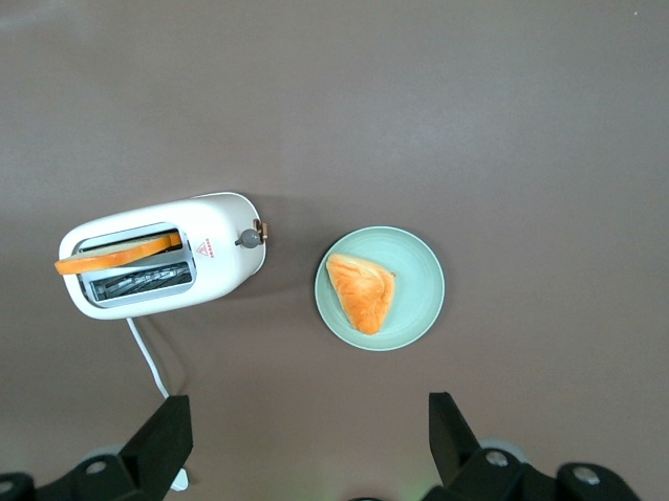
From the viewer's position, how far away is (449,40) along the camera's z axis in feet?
1.904

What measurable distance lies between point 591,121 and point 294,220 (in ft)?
1.540

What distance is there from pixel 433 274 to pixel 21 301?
0.689 meters

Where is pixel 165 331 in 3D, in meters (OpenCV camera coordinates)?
(-0.285, 0.137, 0.679)

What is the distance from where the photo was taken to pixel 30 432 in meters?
0.725

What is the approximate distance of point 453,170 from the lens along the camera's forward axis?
0.611 m

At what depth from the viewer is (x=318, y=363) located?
0.675 metres

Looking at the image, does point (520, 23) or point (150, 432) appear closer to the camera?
point (150, 432)

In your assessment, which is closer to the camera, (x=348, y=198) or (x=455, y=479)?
(x=455, y=479)

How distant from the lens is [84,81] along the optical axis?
24.28 inches

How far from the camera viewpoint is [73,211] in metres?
0.652

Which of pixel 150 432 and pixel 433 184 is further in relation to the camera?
pixel 433 184

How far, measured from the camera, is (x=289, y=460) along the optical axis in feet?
2.324

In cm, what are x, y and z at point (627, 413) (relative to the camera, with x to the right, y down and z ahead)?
(48.9, 27.3, 66.2)

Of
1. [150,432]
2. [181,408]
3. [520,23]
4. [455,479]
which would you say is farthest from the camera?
[520,23]

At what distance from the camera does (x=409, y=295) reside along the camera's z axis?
25.29 inches

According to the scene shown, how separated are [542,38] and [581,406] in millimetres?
585

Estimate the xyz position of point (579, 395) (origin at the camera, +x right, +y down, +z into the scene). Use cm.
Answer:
(40.7, 24.2, 66.1)

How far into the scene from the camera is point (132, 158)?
2.076 ft

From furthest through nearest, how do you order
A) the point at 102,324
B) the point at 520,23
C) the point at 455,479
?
the point at 102,324
the point at 520,23
the point at 455,479

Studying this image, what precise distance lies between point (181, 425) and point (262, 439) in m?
0.639

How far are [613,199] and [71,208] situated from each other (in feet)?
2.792

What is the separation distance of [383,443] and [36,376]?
61.7 cm
